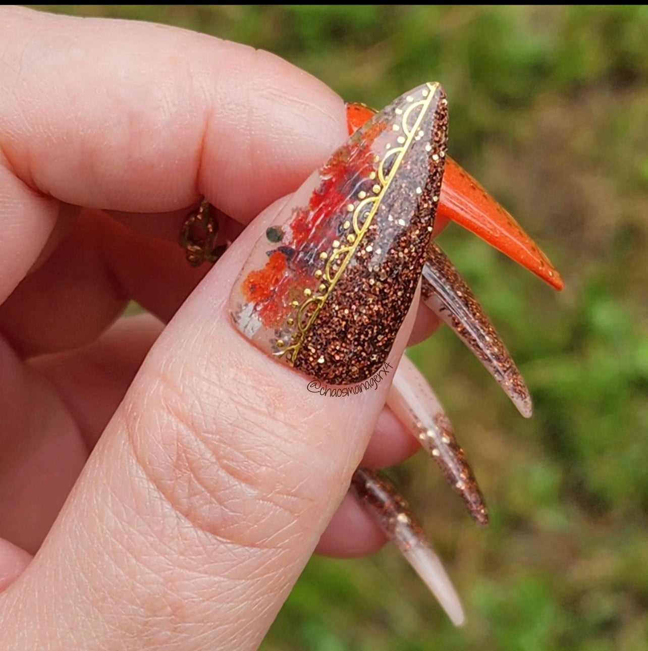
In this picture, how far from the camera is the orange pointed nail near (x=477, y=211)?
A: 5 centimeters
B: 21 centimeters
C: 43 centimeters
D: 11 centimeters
D
